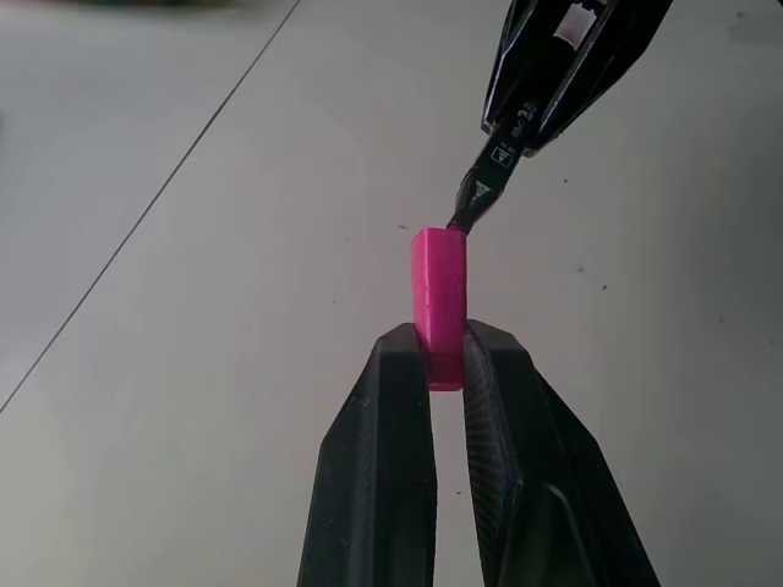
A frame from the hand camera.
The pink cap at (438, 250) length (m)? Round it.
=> 0.03 meters
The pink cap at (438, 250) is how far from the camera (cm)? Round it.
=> 10 centimeters
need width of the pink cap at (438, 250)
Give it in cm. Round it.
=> 1 centimeter
